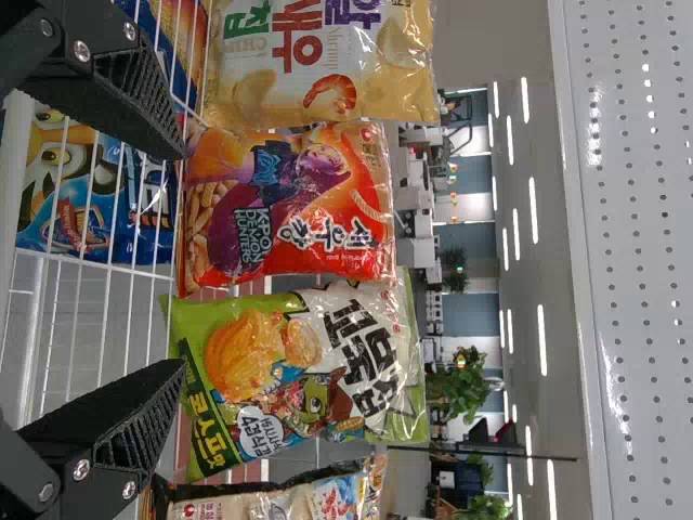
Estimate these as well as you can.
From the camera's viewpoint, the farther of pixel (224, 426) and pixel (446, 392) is pixel (446, 392).
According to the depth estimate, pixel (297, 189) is 0.375 meters from the camera.
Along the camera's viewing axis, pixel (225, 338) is 0.373 meters out.
